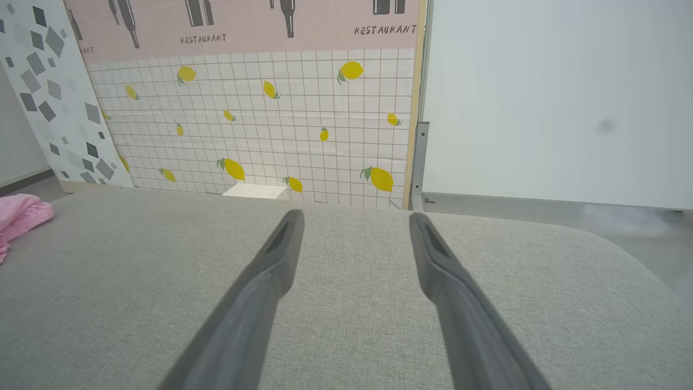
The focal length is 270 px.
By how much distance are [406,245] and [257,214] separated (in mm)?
245

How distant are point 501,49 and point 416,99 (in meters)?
0.300

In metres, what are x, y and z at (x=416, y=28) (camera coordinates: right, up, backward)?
(0.189, 0.449, -0.729)

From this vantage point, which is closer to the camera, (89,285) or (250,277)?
(250,277)

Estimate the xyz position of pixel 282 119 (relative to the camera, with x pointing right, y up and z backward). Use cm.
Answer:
(-22.5, 25.3, -92.8)

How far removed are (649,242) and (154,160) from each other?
1948 mm

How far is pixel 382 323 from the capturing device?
252mm

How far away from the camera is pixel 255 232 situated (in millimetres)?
390

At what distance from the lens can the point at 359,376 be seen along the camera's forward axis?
0.696ft

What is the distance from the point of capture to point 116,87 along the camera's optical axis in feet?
3.318

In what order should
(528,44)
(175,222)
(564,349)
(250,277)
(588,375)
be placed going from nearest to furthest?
(250,277) → (588,375) → (564,349) → (175,222) → (528,44)

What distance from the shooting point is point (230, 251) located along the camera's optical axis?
351 millimetres

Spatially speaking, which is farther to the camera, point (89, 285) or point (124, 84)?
point (124, 84)

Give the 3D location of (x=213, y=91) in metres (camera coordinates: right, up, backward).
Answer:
(-0.470, 0.358, -0.933)

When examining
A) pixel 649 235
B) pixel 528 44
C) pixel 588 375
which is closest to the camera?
pixel 588 375

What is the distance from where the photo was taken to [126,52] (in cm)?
93.5

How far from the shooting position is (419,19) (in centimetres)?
71.8

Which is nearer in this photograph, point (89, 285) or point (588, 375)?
point (588, 375)

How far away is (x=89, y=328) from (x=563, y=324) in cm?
45.9

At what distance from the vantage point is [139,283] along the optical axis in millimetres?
301

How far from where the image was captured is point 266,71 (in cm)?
86.6

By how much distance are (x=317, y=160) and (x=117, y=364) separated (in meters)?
0.798

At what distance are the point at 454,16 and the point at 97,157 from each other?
5.207 ft
